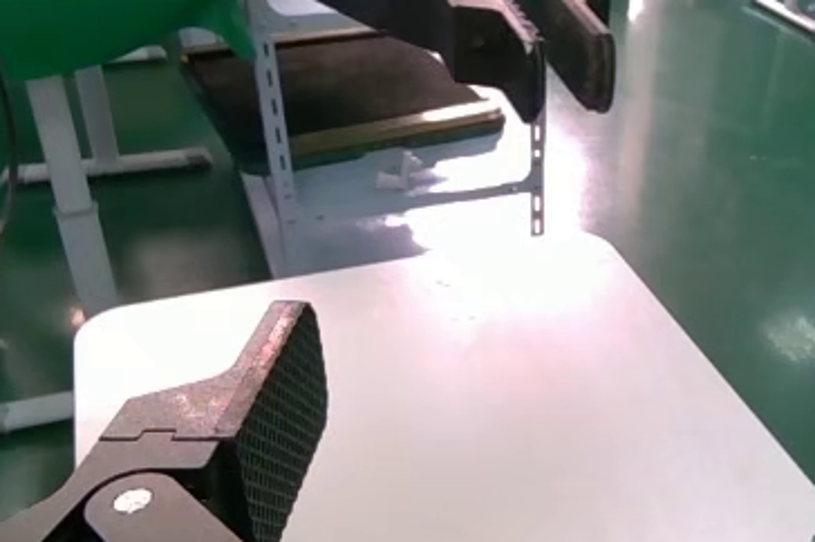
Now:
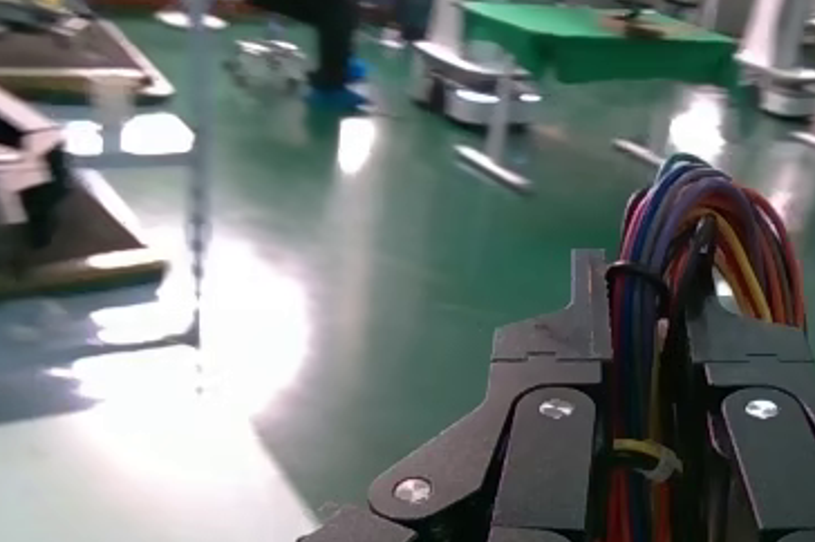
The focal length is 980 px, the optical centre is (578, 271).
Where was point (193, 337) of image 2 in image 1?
[534, 184]
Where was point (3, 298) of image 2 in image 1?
[364, 150]
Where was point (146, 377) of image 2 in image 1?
[486, 222]
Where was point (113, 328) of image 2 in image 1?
[455, 177]
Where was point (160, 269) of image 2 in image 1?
[496, 121]
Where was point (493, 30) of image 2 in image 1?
out of view
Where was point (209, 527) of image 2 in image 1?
[609, 359]
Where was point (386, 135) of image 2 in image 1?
out of view
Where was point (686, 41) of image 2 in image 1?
out of view
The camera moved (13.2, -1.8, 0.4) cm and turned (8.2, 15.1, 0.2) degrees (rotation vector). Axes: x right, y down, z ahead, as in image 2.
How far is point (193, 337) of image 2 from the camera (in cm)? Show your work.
Match in image 1: (534, 184)
Lens distortion: small
Corrected for the turn = (534, 184) rotated by (-8.2, -15.1, -0.2) degrees = (266, 325)
Shift in x = 266 - 193 = 73 px
Pixels from centre = 266 - 578 = -312 px
Depth = (focal length × move right - pixels from centre × move ahead) / shift = (980 × 13.2 - (-312) × 0.4) / 73 = (12936 - (-124.8)) / 73 = 13060.8 / 73 = 178.9 cm
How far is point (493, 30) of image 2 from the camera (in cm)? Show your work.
Match in image 1: out of view, so can't triangulate
Estimated depth ≈ 404.8 cm
